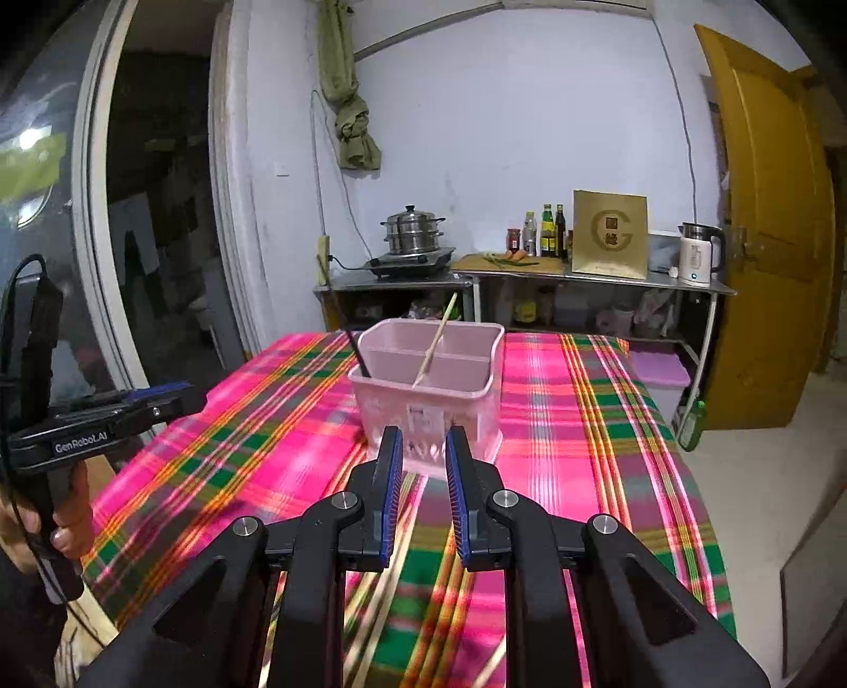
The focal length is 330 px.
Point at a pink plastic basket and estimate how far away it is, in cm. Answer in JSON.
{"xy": [471, 405], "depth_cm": 27.7}
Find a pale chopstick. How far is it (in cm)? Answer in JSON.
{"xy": [427, 359], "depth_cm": 32.4}
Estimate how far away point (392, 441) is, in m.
0.11
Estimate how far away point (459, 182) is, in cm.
147.2
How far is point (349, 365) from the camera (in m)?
0.60
